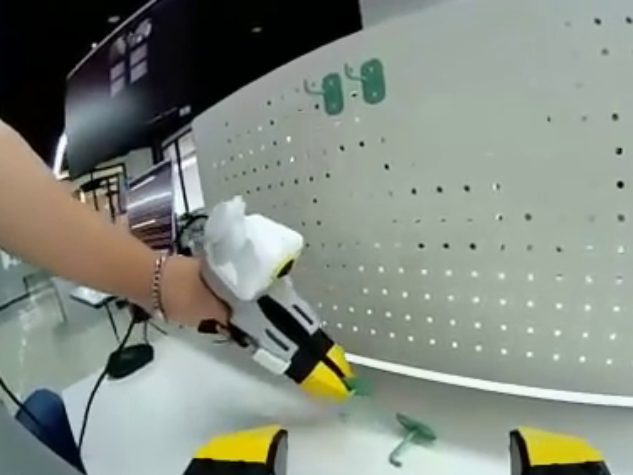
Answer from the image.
Point column 578, row 90 lies at roughly 8 inches from the camera.
Measured from the camera, the closer of point column 123, row 169 and point column 558, row 46 is point column 558, row 46.
distance from point column 196, row 440 to point column 409, row 196 is roughly 13 inches
The camera sees point column 430, row 467 at a depth of 9 inches.
